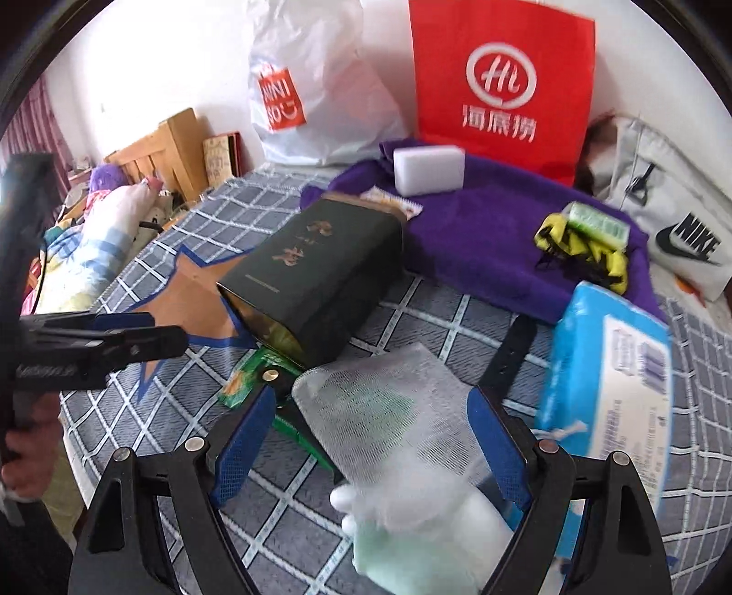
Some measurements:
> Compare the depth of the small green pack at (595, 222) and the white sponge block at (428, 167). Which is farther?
the white sponge block
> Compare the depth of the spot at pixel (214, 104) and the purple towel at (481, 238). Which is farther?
the spot at pixel (214, 104)
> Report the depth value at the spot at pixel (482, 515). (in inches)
3.4 in
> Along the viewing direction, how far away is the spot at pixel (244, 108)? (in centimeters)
53.5 cm
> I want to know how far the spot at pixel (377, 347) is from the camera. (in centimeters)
19.5 cm
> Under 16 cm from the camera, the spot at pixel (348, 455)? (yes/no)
yes
